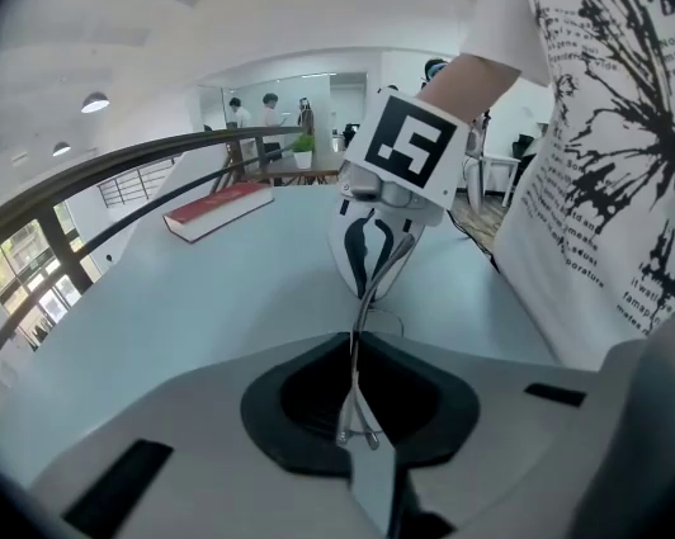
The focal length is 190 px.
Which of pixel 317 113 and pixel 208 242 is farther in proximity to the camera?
pixel 317 113

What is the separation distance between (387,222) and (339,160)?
129.7cm

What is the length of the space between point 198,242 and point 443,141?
485mm

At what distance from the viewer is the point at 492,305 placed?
0.685 ft

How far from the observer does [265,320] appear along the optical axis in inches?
9.11

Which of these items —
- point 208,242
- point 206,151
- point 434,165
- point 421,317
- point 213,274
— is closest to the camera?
point 434,165

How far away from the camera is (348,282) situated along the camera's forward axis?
0.720 ft

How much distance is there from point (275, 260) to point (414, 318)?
0.235 meters

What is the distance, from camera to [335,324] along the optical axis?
22.2 cm

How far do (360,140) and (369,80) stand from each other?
442.4cm

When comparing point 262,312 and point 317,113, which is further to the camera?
point 317,113

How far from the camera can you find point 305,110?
2379 millimetres

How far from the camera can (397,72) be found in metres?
2.104

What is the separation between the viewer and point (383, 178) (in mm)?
138

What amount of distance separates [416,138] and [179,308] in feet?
1.173

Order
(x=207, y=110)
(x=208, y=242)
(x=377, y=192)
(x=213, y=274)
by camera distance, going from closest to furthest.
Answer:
(x=377, y=192), (x=213, y=274), (x=208, y=242), (x=207, y=110)

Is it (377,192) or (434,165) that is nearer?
(434,165)

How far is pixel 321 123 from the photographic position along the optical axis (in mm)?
3509

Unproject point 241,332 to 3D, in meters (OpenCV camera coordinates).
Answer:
(-0.115, 0.078, 0.218)

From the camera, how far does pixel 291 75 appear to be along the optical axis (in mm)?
2817

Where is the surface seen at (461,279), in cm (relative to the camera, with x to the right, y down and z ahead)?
(18.3, 1.9, 25.3)

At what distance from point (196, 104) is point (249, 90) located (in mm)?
1282

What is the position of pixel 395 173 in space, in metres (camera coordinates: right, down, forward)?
(0.045, -0.075, 0.133)
